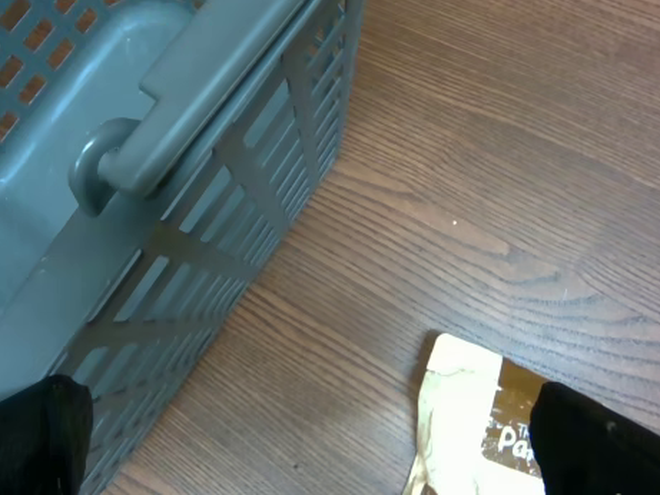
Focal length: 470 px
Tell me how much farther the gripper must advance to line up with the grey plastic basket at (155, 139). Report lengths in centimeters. 3.8
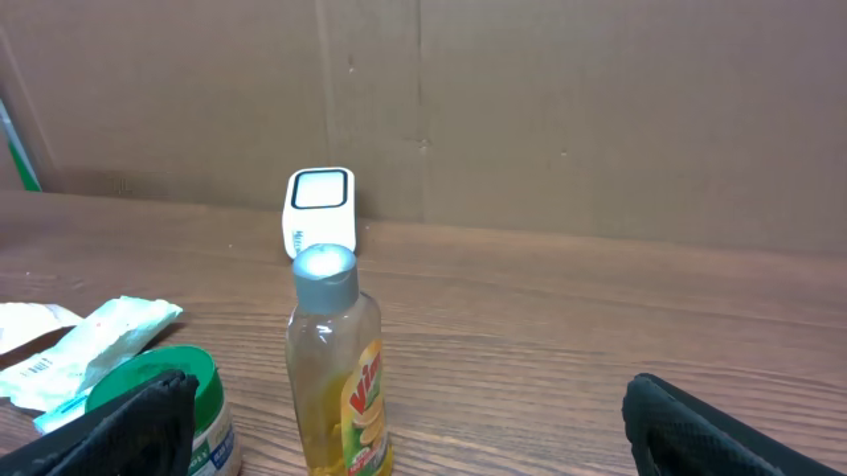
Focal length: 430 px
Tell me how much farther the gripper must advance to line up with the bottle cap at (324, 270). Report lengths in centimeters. 10.6
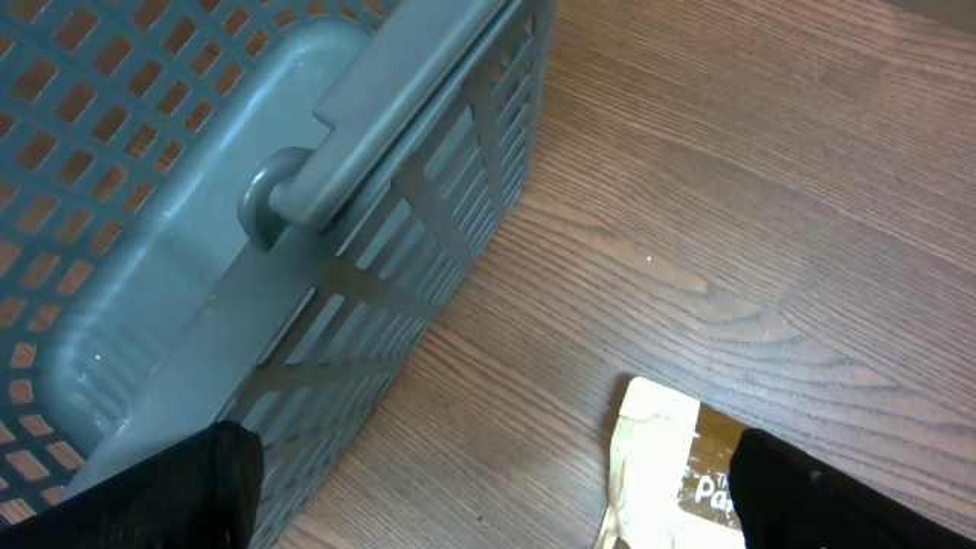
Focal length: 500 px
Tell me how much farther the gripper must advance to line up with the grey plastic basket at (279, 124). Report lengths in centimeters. 33.0
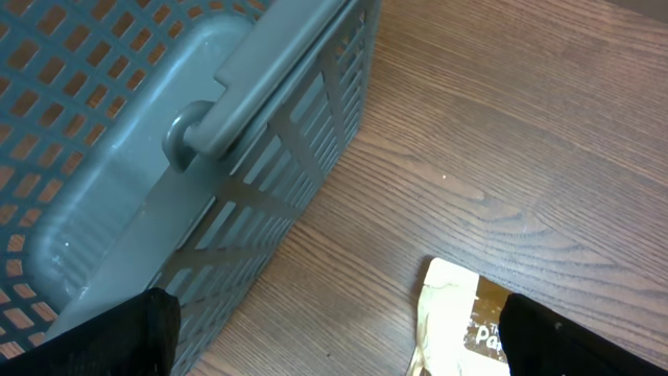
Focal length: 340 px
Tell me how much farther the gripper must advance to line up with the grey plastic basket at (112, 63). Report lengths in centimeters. 27.9
